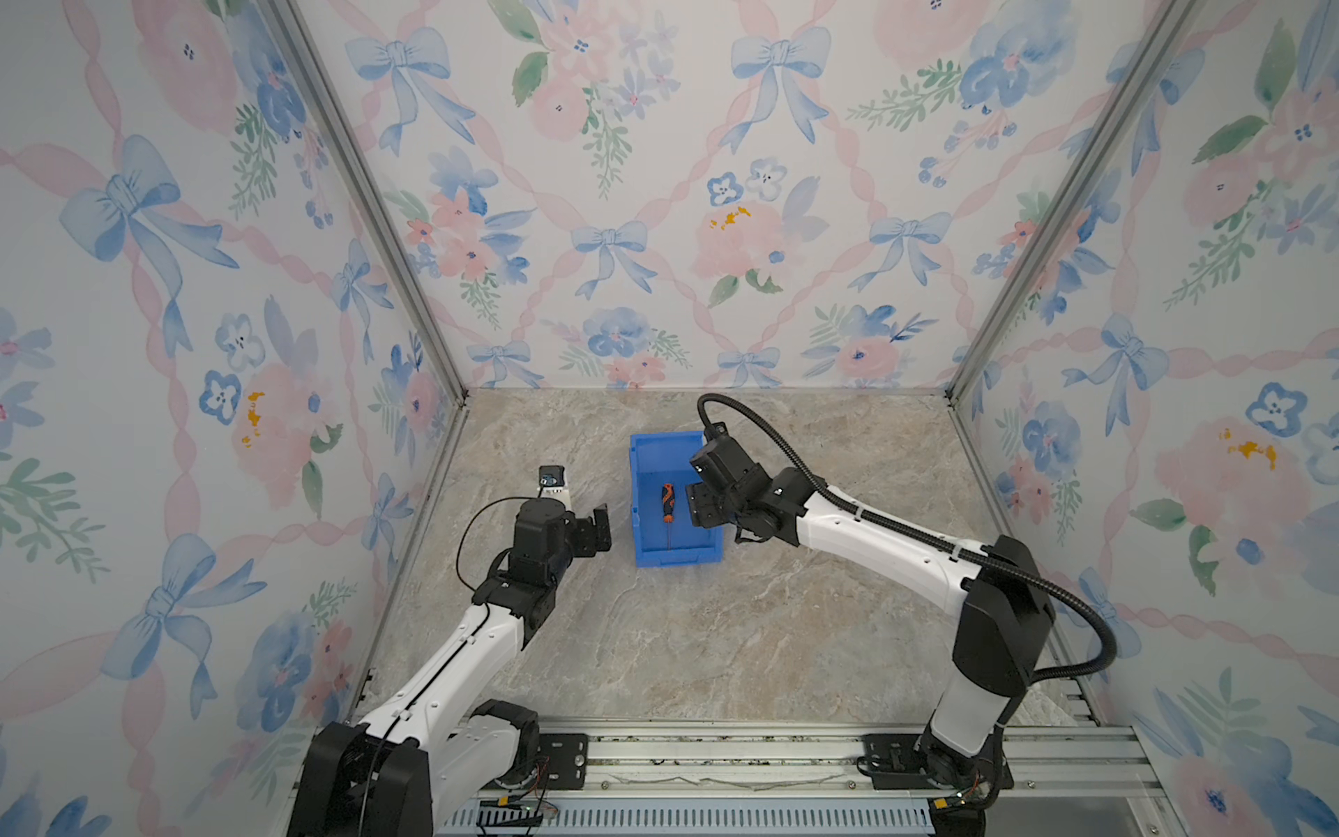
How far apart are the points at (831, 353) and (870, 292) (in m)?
0.168
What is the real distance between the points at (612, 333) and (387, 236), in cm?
44.9
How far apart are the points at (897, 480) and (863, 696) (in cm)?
44.1
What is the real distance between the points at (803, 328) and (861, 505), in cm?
66.6
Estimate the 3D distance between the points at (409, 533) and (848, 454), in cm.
92.3
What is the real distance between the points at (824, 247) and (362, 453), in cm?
91.1
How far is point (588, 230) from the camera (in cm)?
96.3
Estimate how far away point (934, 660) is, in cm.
84.8
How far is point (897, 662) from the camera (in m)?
0.846
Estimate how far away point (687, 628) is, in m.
0.882
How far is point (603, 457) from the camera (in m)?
1.107
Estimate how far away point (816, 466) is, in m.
1.096
